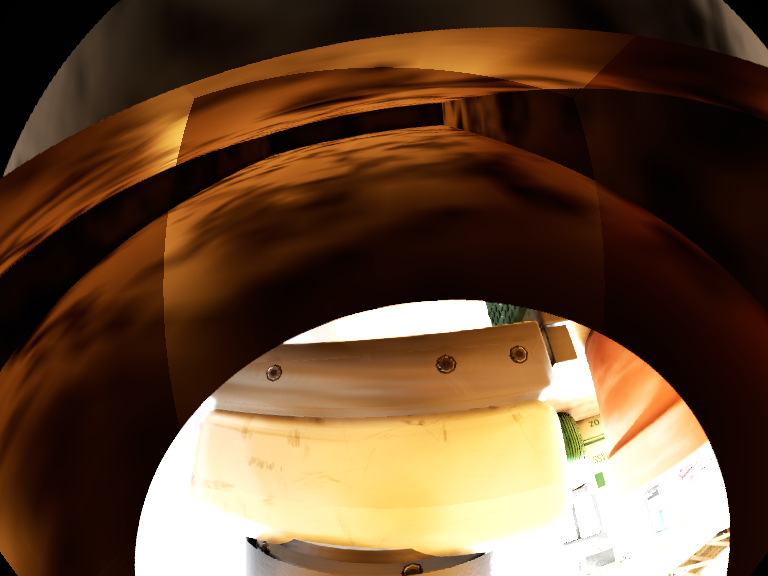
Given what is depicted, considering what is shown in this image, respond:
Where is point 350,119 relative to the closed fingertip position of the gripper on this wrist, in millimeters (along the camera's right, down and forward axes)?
(-22, -109, 55)

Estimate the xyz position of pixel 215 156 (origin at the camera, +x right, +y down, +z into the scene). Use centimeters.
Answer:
(-9.6, -7.5, 12.8)

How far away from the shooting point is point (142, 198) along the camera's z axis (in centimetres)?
8.0

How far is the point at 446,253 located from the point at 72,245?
0.353 ft

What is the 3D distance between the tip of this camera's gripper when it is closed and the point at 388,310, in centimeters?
6.7

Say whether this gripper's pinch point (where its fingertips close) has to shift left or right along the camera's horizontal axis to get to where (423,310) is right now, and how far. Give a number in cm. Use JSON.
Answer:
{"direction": "right", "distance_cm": 3.0}

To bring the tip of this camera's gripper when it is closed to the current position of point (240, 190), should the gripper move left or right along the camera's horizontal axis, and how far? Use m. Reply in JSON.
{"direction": "left", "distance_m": 0.043}

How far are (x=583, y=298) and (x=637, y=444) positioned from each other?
181mm

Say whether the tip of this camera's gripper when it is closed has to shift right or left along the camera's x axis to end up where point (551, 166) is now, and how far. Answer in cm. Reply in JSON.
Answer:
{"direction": "right", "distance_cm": 4.0}

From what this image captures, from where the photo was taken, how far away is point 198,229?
50mm

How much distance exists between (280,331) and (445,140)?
0.337ft

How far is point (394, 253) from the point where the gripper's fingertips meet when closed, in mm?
105

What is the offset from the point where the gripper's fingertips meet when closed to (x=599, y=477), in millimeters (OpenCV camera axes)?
(277, 258, 92)

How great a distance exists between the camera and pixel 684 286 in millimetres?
15

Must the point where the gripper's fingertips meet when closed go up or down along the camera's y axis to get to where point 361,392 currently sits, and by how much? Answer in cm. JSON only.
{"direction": "down", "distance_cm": 4.2}

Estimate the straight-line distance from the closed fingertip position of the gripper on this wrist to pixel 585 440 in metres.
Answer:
0.382

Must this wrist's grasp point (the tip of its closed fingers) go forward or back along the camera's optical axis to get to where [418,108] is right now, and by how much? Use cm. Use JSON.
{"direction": "forward", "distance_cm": 4.9}

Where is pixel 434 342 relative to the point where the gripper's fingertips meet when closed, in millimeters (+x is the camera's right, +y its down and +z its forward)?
(16, 32, -64)

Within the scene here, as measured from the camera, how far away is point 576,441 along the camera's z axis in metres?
0.235

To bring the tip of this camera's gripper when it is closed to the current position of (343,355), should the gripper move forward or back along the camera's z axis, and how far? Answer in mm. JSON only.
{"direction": "back", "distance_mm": 63}
